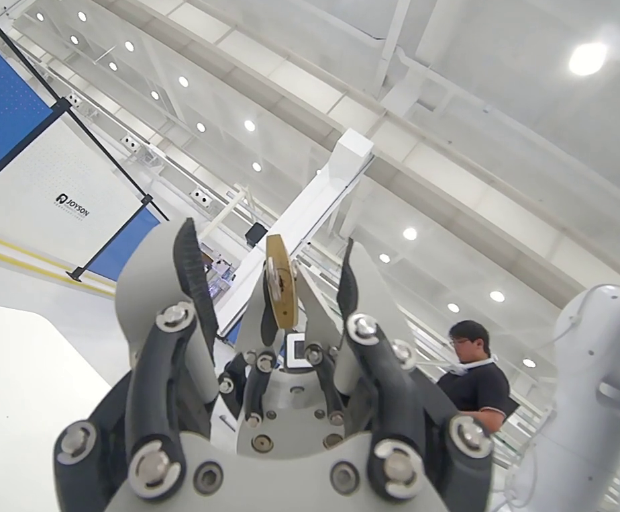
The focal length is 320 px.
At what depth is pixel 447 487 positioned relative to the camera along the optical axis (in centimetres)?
7.4

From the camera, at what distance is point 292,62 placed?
200.86 inches

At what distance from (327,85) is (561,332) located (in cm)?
533.0

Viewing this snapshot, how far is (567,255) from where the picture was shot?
14.266 feet

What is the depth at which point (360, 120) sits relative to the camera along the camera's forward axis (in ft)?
15.705

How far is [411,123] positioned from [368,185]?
43.48 inches

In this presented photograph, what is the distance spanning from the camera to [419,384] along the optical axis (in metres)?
0.089

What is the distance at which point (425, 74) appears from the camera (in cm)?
389.7

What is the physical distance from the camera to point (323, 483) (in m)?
0.067

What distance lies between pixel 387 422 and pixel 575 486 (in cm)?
53.8

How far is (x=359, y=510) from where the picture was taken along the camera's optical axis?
2.47 inches

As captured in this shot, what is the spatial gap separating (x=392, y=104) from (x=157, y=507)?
4.987m

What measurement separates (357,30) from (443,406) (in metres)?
5.079

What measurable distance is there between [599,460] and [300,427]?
498mm

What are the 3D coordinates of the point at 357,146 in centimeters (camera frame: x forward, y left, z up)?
(430.5, -63.0, 145.6)

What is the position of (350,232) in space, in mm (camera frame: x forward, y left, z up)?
(6699, -831, 492)

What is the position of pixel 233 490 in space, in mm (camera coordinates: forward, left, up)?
(64, 16, -48)

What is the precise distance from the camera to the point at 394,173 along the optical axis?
16.298 feet
